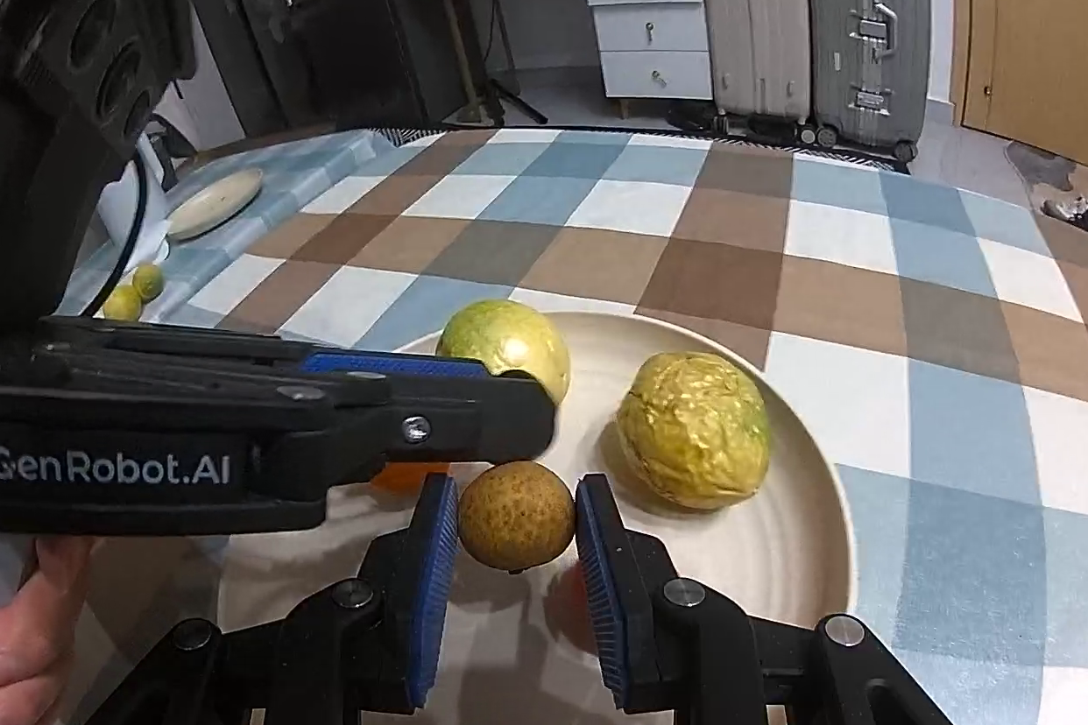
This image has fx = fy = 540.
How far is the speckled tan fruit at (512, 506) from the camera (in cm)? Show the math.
Physical span ≈ 2.4 cm
Edges: (502, 465), (528, 568)
Span in the image = sqrt((528 - 502)^2 + (568 - 465)^2) = 106 px
Depth = focal length * physical span / span in the image = 540 * 2.4 / 106 = 12.2 cm
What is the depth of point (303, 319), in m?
0.308
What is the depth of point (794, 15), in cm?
108.8
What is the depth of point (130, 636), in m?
0.166
